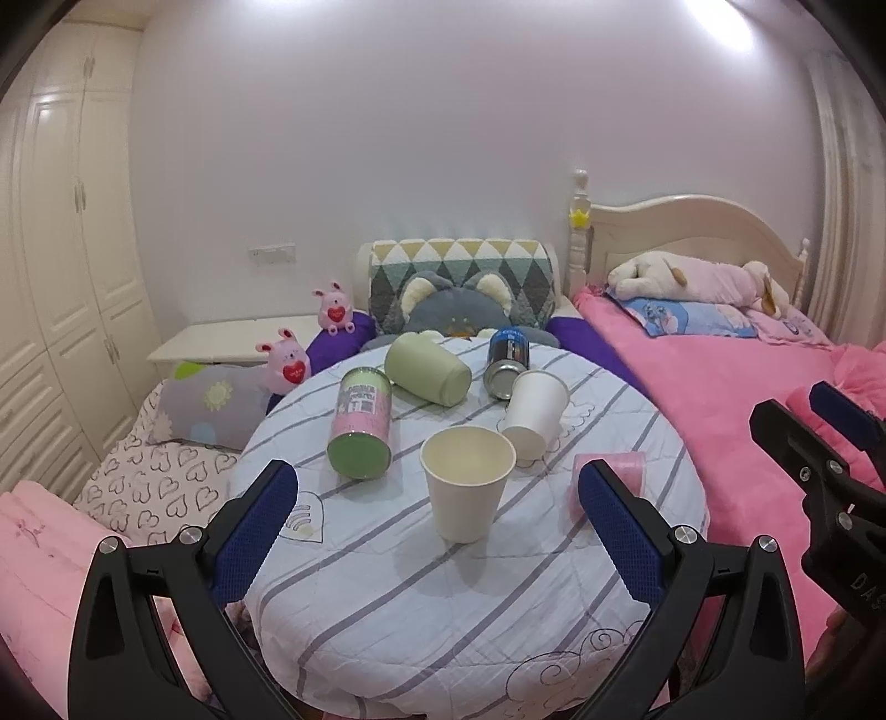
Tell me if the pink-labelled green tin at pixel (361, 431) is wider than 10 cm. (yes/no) No
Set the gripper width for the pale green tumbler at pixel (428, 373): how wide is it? 7.4 cm
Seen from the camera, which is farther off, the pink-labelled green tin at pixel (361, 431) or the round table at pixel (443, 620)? The pink-labelled green tin
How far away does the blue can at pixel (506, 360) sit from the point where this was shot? 42.6 cm
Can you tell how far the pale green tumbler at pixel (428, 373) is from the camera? 42.6 cm
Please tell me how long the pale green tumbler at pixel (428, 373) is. 11.9 cm
